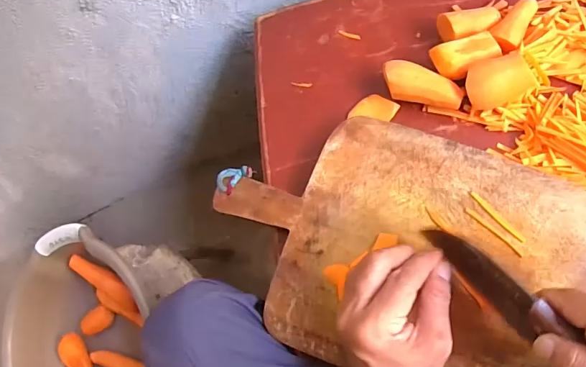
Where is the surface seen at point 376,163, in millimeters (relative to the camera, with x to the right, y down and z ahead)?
(78, -19, 417)

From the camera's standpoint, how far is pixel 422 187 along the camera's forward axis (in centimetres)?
39.6

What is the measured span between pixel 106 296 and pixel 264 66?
40.6 cm

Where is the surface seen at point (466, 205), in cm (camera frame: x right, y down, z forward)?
(15.6, 1.7, 37.6)

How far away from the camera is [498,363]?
0.326m

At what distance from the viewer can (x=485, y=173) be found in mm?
381

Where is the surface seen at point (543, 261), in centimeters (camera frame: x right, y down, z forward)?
(22.0, 6.4, 33.8)

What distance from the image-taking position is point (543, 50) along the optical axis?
1.314 feet

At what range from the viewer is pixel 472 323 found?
1.132 feet

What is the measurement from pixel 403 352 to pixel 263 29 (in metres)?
0.433

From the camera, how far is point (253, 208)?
44.6 centimetres

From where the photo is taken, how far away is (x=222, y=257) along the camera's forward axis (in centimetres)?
89.7

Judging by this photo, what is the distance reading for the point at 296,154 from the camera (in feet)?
1.583

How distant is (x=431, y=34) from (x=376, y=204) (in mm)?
218

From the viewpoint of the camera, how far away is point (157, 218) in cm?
109.6
